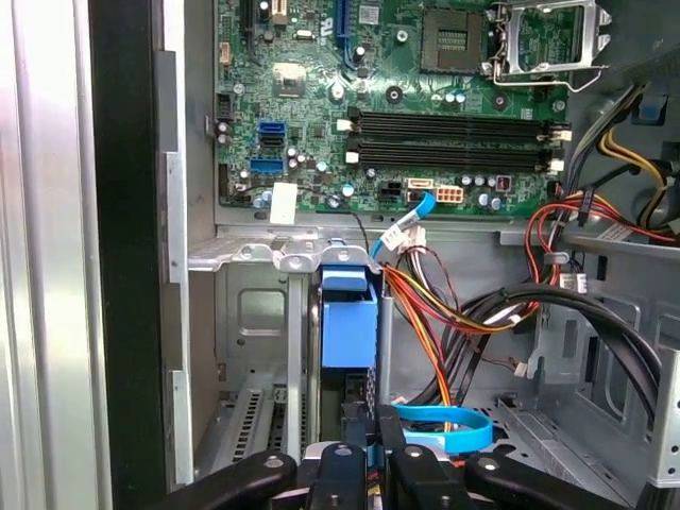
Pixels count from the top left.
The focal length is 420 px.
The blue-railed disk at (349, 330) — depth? 0.163 meters
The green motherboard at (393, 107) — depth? 0.287 meters
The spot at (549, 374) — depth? 0.278 meters
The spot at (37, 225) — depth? 0.299 meters
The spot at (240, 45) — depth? 0.275 meters
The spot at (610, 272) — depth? 0.252 meters
